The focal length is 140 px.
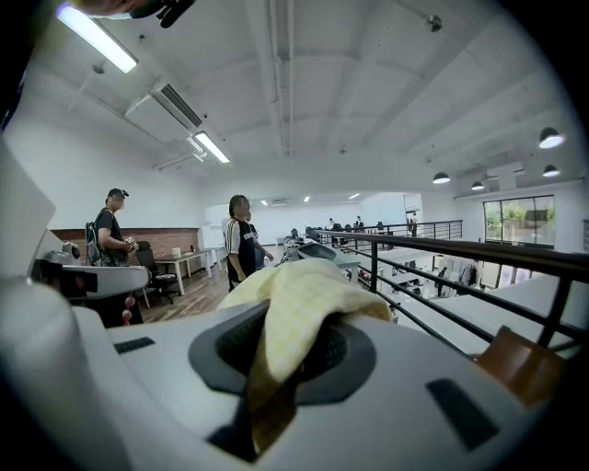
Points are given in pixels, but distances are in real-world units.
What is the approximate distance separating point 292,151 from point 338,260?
365.8 centimetres

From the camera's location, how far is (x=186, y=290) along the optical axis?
2418 millimetres

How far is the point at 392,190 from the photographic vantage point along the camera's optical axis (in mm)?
3984

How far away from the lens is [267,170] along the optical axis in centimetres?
390.2

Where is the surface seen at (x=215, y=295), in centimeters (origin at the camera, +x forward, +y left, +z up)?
(228.4, 135.2, -112.6)

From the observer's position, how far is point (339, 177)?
12.835ft

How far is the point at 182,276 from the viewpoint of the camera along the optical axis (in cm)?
306.4

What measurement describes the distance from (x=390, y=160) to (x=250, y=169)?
4.645 metres

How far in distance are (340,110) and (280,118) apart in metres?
1.319

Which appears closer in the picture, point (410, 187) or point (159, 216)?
point (159, 216)

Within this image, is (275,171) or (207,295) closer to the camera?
(207,295)

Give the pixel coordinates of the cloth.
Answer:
[296, 292]

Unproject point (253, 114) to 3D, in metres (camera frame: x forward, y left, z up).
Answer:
(2.174, 0.692, 2.375)

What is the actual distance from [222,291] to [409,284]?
6.620 m

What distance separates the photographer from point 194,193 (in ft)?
11.952

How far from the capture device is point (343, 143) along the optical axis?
3.550 metres

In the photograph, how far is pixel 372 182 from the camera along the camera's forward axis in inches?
153.98

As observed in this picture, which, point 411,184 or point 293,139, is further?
point 411,184
